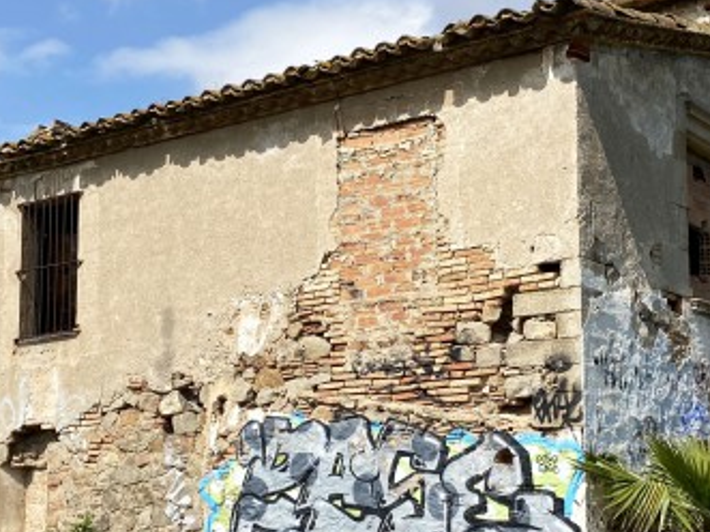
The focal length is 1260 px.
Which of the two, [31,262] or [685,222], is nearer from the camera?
[685,222]

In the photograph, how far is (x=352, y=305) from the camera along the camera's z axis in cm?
1076

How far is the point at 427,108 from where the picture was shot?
1064 cm

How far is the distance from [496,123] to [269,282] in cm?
258

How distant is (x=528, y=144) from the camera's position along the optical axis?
9.99 m

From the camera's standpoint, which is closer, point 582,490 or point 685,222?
point 582,490

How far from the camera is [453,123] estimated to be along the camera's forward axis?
10.5 m

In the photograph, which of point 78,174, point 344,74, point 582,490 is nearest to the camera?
point 582,490

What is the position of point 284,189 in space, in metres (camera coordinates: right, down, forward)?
(-0.63, -0.68, 11.45)

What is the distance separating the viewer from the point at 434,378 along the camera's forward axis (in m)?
10.2

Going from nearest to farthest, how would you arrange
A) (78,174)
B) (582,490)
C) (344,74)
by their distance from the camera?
1. (582,490)
2. (344,74)
3. (78,174)

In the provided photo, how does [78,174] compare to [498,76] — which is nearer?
[498,76]

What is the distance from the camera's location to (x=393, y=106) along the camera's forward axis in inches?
427

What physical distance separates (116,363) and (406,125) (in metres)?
3.84

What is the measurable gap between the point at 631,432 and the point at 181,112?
204 inches

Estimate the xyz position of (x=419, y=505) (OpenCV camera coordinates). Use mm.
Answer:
(518, 1923, 10002)

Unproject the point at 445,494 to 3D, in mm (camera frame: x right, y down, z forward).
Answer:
(716, 1814, 9878)

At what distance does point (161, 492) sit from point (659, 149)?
5497 mm

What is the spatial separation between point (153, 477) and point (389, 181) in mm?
3655

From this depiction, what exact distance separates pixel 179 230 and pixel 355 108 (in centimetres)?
224

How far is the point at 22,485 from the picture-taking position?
13108 millimetres

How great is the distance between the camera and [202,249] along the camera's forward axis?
11919mm

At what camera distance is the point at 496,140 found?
1019cm
